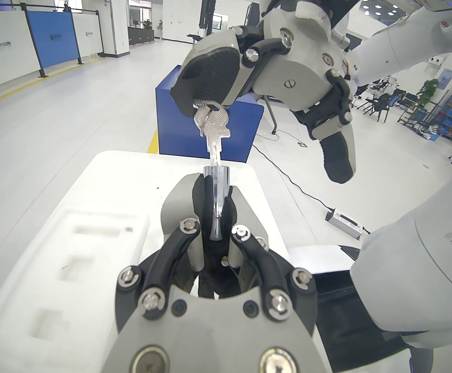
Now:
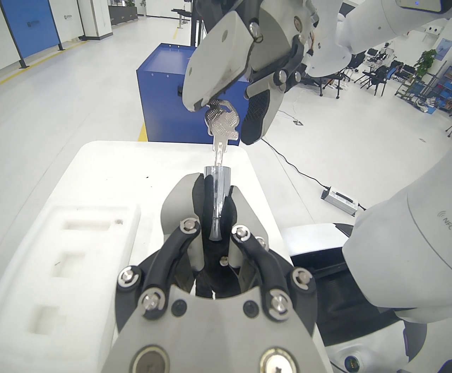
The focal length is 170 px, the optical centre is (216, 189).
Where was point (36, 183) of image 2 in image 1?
[44, 187]
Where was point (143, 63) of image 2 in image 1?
[161, 82]
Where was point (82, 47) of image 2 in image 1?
[100, 63]
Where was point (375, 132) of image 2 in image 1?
[378, 157]
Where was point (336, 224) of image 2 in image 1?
[341, 247]
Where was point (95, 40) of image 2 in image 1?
[112, 57]
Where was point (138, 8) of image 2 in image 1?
[155, 31]
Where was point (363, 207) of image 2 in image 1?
[368, 231]
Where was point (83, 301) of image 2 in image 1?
[87, 308]
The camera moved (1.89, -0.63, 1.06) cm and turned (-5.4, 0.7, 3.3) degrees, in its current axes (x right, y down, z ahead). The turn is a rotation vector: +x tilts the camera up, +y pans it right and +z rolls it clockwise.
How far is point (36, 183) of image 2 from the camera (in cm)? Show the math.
In image 1: (44, 187)
Lens distortion: too large to triangulate
Estimated depth ≈ 112.1 cm
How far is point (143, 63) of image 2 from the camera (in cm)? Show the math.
In image 1: (161, 82)
Lens distortion: too large to triangulate
Estimated depth ≈ 58.2 cm
